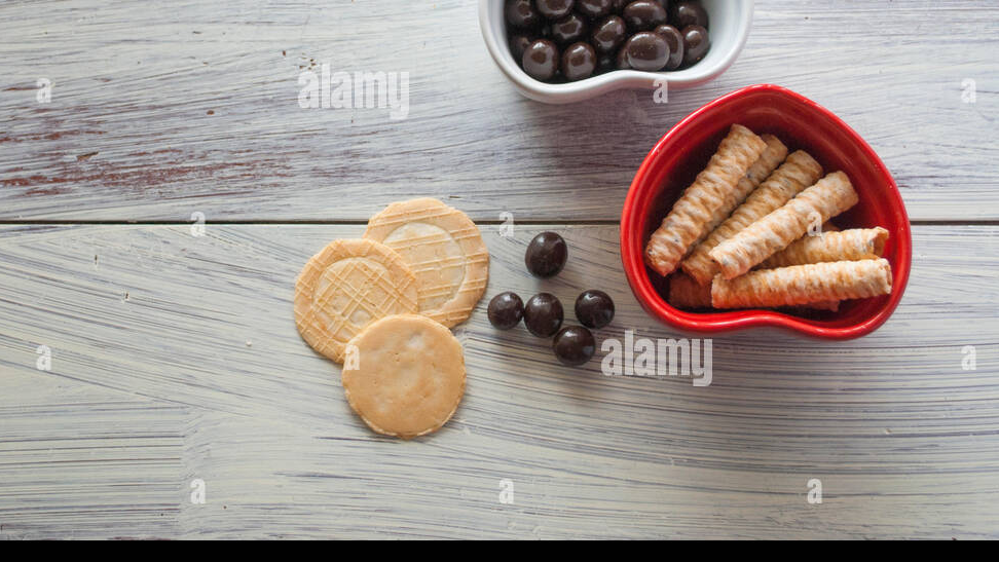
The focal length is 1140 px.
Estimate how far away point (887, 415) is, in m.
0.479
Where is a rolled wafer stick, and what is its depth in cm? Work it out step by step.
Pixel: (803, 285)
Edge pixels: (710, 295), (891, 276)
Span in pixels = sqrt((891 - 710)^2 + (295 - 276)^2) = 182 px
Real span ≈ 6.6 cm
Distance from the camera = focal length * real span / span in pixels = 1140 * 6.6 / 182 = 41.3 cm
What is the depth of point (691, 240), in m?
0.434
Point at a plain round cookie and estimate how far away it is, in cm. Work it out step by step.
Pixel: (437, 255)
Edge pixels: (397, 201), (473, 309)
Span in pixels = sqrt((473 - 397)^2 + (309 - 201)^2) = 132 px
Real span ≈ 5.6 cm
Distance from the camera = focal length * real span / span in pixels = 1140 * 5.6 / 132 = 48.4 cm
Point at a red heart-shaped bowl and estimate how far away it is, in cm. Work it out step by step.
Pixel: (794, 136)
Edge pixels: (629, 189), (910, 224)
Span in pixels = sqrt((910 - 629)^2 + (224 - 189)^2) = 283 px
Real span ≈ 10.8 cm
Distance from the camera = focal length * real span / span in pixels = 1140 * 10.8 / 283 = 43.5 cm
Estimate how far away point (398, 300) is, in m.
0.475
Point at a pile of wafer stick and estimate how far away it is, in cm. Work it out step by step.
Pixel: (766, 233)
Edge pixels: (661, 223), (883, 247)
Span in pixels = sqrt((883 - 661)^2 + (247 - 223)^2) = 223 px
Real span ≈ 8.5 cm
Distance from the camera = focal length * real span / span in pixels = 1140 * 8.5 / 223 = 43.5 cm
